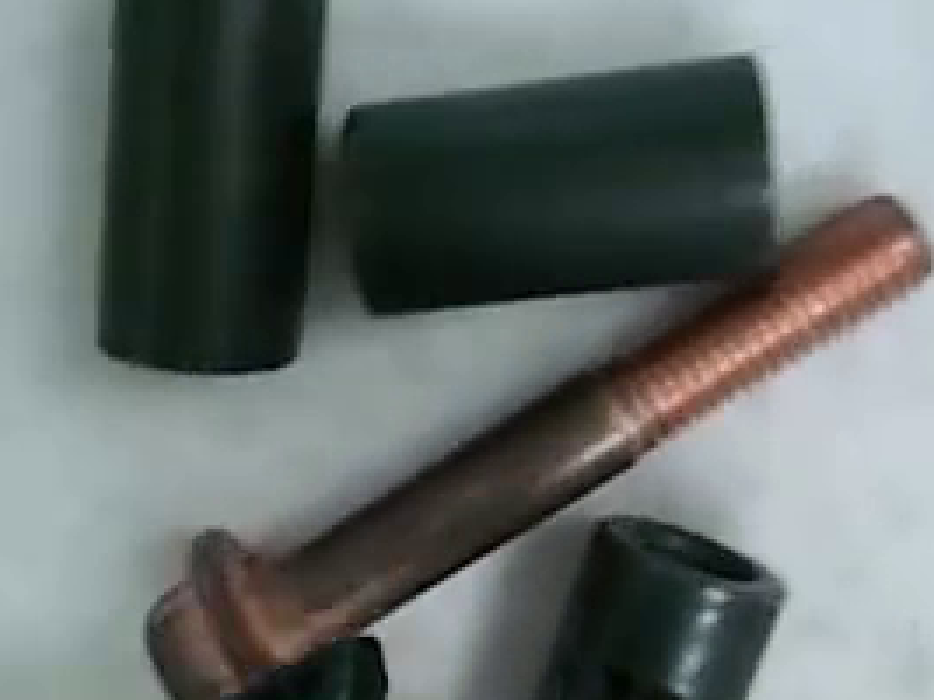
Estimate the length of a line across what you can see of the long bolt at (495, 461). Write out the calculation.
Physical span ~ 7.7 cm
Opposite edges: (151, 655), (917, 226)
Span in the image = sqrt((917 - 151)**2 + (655 - 226)**2) = 878 px
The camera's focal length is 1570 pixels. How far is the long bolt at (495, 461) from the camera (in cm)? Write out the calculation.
Distance = focal length * physical span / span in the image = 1570 * 7.7 / 878 = 13.8 cm
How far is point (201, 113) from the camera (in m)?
0.124
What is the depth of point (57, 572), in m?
0.153
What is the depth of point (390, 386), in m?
0.145
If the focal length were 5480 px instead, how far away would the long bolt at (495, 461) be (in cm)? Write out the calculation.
Distance = focal length * physical span / span in the image = 5480 * 7.7 / 878 = 48.1 cm
